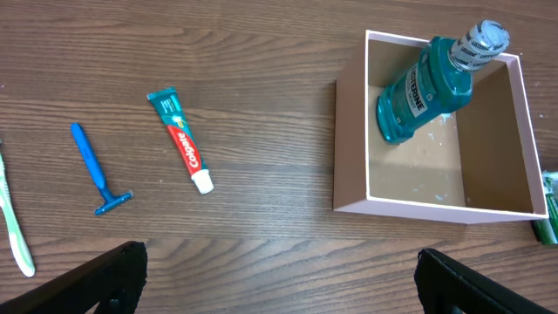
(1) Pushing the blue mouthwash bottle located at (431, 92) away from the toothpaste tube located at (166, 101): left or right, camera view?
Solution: right
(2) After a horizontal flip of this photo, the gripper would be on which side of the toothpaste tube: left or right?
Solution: left
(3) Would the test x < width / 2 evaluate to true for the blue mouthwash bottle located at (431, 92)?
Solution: no
